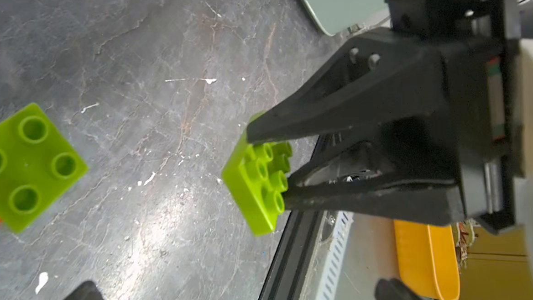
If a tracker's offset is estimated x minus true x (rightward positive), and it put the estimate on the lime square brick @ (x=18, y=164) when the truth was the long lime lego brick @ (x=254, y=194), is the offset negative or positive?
Negative
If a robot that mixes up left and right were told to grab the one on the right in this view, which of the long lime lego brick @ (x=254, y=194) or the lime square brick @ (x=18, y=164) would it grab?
The lime square brick
